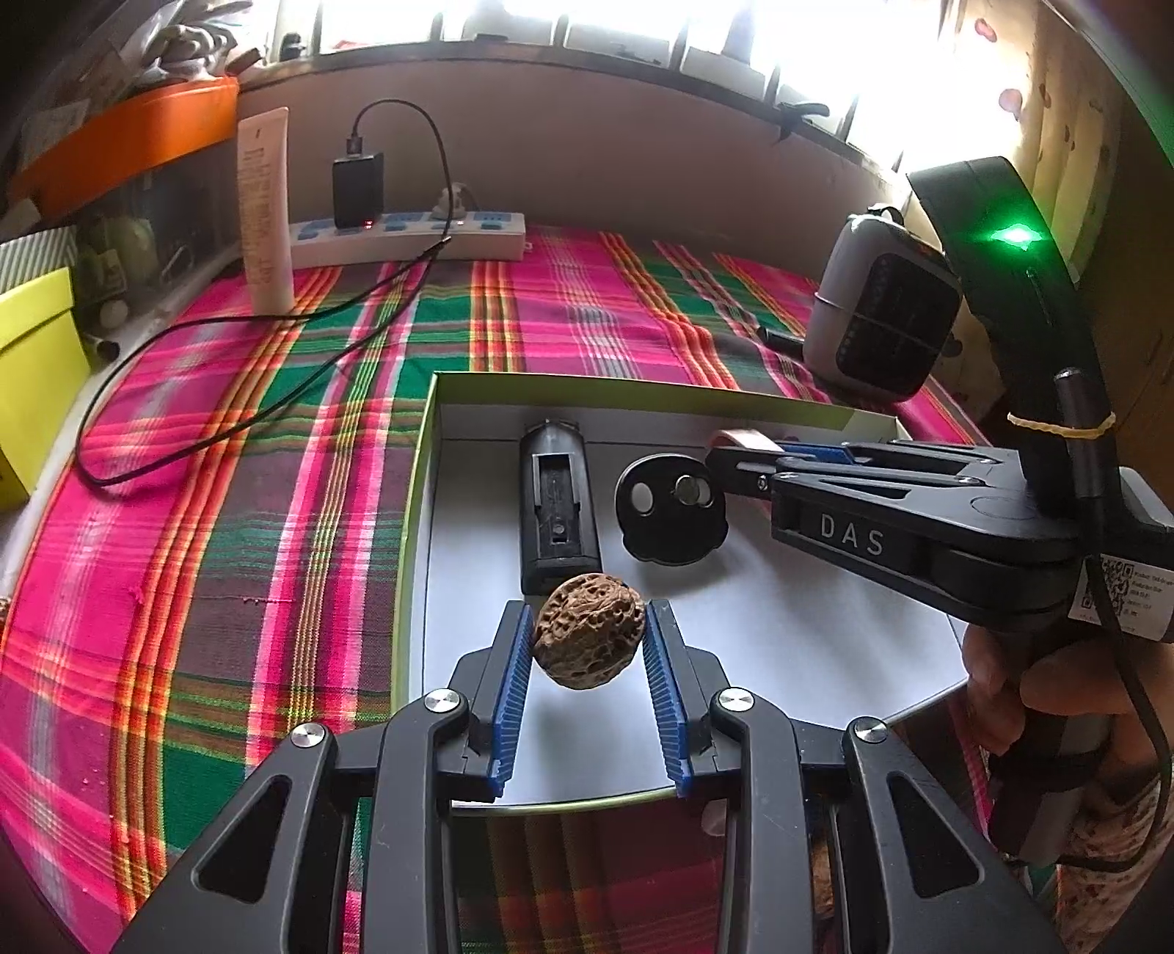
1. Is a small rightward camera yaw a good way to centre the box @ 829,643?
Yes
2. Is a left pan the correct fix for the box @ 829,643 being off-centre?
No
